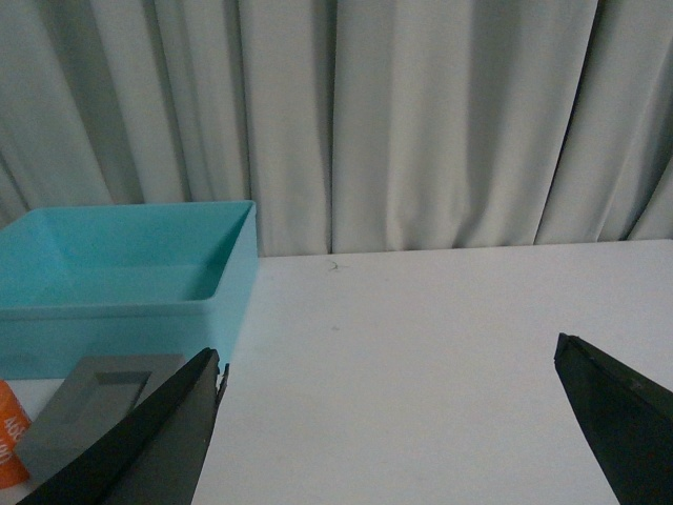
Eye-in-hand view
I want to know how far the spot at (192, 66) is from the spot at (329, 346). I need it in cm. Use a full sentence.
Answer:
The spot at (192, 66) and the spot at (329, 346) are 35.0cm apart.
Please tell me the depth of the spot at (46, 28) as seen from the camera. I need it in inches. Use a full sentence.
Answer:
The camera sees the spot at (46, 28) at a depth of 18.0in.
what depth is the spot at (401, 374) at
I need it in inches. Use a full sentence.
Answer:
The distance between the lens and the spot at (401, 374) is 17.3in.
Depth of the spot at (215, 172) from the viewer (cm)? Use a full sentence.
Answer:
The distance from the camera to the spot at (215, 172) is 53.8cm.
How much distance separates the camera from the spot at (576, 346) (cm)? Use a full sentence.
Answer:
From the viewpoint of this photo, the spot at (576, 346) is 9.3cm away.
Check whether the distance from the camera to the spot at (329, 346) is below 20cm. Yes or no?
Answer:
no
